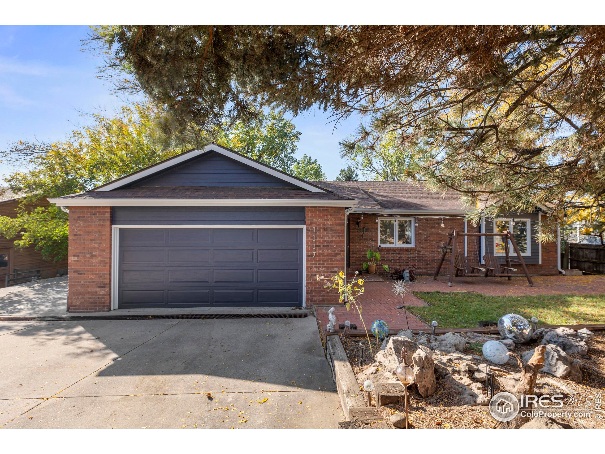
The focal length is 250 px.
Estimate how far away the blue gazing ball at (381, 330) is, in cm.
398.2
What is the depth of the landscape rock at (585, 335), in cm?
402.0
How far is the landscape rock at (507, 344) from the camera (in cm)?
373.2
